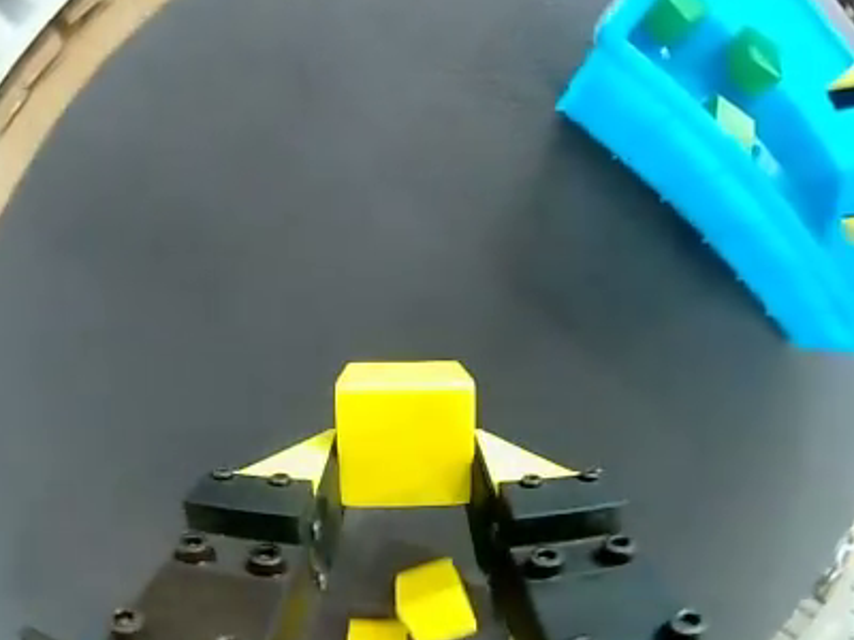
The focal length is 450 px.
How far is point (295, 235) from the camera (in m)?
0.199
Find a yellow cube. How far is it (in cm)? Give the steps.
Location: (406, 412)
Edge pixels: (338, 434), (475, 434)
Size in pixels = 475 − 338 = 137 px
Real size ≈ 3.2 cm
Distance = focal length × real size ÷ size in pixels = 450 × 3.2 ÷ 137 = 10.5 cm
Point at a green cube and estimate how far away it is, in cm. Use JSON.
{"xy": [671, 18], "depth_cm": 19.2}
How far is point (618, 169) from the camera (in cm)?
21.1
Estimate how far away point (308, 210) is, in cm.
20.0
